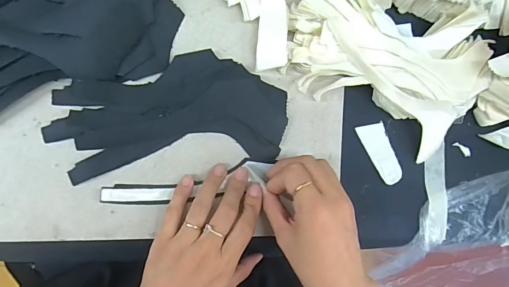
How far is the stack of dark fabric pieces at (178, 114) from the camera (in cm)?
31.6
